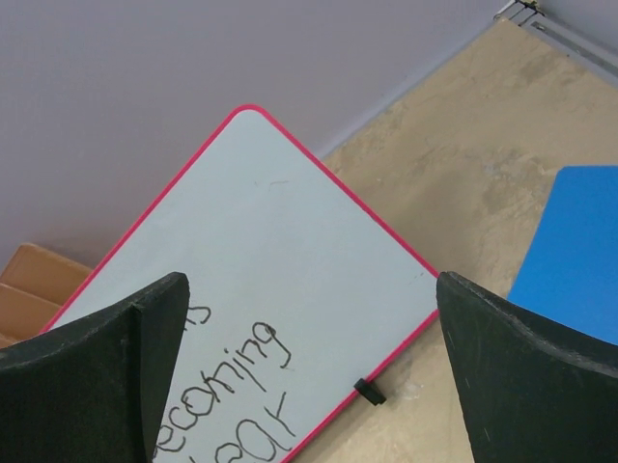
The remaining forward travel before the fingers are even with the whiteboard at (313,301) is 5.6 inches.
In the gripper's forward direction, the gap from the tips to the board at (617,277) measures 4.5 inches.
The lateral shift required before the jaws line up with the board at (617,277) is 10.2 inches right.
